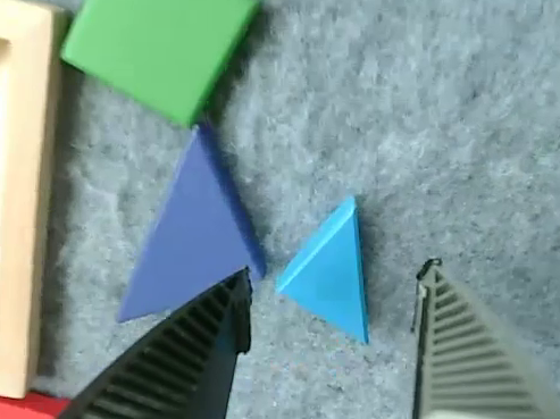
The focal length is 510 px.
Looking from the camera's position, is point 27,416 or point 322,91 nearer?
point 322,91

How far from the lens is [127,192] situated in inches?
5.56

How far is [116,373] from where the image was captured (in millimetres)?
91

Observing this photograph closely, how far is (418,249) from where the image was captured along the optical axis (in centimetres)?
14.6

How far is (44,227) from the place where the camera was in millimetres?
142

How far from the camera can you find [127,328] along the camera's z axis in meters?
0.160

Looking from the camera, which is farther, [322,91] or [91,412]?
[322,91]

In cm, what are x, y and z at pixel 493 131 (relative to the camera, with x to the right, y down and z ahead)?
(5.5, -2.0, 13.2)

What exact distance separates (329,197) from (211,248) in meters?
0.035

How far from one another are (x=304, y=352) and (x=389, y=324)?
2.8 centimetres

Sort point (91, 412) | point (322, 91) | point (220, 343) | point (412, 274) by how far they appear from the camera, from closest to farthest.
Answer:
point (91, 412) → point (220, 343) → point (322, 91) → point (412, 274)

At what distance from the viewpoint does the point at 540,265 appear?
0.483ft

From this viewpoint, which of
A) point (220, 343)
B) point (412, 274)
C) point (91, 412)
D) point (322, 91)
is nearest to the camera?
point (91, 412)

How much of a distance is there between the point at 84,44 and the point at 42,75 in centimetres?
1.3

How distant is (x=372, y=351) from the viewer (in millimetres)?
161

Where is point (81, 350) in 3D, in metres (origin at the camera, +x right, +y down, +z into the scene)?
(-0.064, 0.045, 0.164)

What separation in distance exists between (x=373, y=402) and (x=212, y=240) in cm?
8.1

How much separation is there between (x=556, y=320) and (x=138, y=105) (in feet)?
0.445

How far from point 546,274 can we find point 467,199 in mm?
35

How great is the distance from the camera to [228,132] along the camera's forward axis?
13.3cm

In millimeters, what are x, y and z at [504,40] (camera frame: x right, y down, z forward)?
(54, -40, 123)

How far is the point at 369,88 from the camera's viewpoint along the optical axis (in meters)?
0.128

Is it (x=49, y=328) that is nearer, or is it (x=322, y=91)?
(x=322, y=91)
